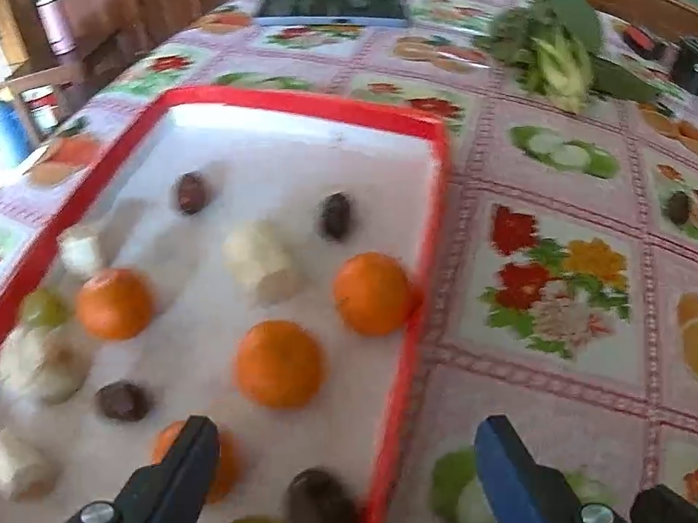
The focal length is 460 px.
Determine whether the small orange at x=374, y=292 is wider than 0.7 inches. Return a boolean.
true
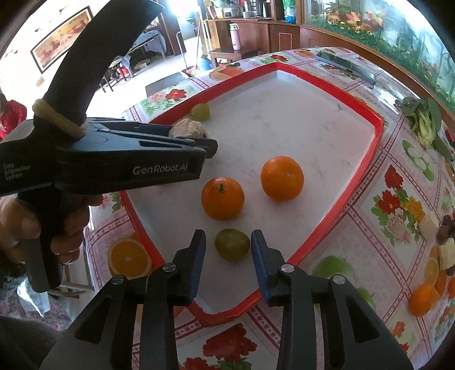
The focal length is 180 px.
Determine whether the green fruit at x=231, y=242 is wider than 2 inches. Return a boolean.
false
